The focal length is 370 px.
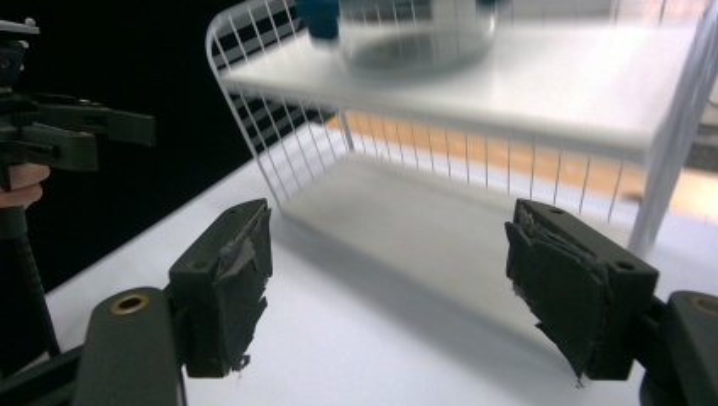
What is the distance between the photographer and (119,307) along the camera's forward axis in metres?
0.065

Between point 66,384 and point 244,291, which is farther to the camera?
point 244,291

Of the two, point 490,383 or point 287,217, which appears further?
point 287,217

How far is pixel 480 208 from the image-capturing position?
425 millimetres

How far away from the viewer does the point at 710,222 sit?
355mm

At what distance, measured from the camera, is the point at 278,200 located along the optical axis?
551 mm

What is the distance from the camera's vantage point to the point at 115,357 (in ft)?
0.176

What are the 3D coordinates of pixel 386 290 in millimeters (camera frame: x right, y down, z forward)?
(30, 92, 386)

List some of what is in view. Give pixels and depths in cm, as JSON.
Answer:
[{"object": "rack", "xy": [525, 85], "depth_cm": 23.4}]

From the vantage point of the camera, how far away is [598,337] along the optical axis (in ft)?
0.220

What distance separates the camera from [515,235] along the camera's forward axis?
0.094 m

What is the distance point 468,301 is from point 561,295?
27.8 centimetres

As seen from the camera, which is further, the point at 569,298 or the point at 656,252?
the point at 656,252

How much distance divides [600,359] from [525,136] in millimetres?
162

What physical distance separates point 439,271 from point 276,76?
247 mm

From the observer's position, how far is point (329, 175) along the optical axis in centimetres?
55.6

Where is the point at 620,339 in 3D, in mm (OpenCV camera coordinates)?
(48, 25, 67)

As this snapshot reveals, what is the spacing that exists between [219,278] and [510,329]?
30.3 centimetres
